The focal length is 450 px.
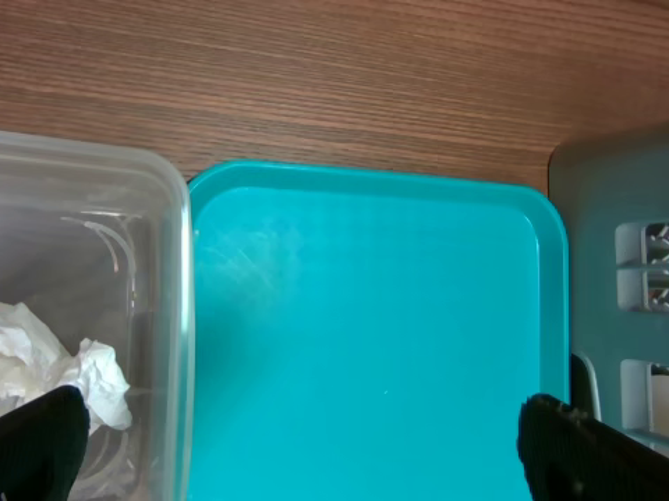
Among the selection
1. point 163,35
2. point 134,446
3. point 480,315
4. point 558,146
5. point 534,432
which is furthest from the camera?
point 558,146

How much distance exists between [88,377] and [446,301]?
0.24 meters

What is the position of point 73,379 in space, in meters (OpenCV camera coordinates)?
(-0.109, 0.054, 0.180)

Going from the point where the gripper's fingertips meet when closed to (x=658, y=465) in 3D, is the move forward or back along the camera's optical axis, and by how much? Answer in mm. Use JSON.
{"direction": "back", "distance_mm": 28}

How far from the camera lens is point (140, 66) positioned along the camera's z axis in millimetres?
268

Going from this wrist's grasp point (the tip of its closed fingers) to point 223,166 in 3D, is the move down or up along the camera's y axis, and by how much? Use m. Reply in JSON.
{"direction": "up", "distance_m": 0.084}

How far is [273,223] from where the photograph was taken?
0.29 m

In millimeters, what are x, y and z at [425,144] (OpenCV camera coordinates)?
(68, -80, 345)

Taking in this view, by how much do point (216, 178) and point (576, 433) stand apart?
232 mm

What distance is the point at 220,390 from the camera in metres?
0.27

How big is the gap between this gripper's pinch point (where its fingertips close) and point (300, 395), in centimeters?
20.8

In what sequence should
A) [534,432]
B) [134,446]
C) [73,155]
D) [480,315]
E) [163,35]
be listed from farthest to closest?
[480,315]
[163,35]
[134,446]
[73,155]
[534,432]

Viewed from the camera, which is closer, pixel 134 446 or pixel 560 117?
pixel 134 446

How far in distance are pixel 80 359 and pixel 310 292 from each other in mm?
150

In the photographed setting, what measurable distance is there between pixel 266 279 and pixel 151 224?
0.08 m

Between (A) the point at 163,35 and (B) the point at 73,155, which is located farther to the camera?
(A) the point at 163,35

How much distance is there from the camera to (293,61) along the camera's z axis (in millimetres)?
306

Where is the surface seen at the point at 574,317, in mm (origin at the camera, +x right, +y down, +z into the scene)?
(188, 53, 366)

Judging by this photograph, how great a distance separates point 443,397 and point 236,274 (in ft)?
0.58

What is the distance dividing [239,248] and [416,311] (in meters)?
0.14

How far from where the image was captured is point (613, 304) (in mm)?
338

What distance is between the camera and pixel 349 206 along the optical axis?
313 millimetres

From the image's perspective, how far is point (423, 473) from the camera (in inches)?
12.77

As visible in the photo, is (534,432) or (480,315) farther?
(480,315)

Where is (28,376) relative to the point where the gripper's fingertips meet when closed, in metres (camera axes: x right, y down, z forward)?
(-0.131, 0.023, 0.099)

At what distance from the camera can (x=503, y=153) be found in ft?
1.22

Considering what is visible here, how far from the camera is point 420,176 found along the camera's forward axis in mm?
321
